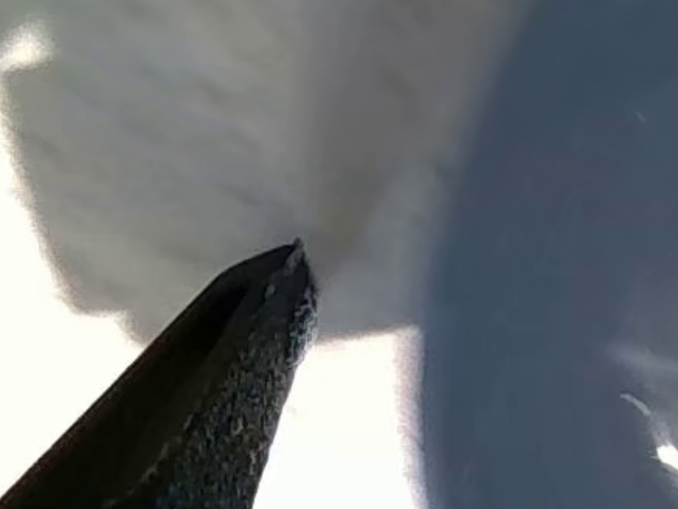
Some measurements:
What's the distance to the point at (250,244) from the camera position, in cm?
12 centimetres

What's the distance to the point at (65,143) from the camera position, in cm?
11 centimetres

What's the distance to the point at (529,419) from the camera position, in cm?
13 centimetres

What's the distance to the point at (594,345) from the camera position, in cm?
13 centimetres

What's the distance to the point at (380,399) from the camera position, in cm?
13 centimetres

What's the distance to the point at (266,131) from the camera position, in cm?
11 centimetres

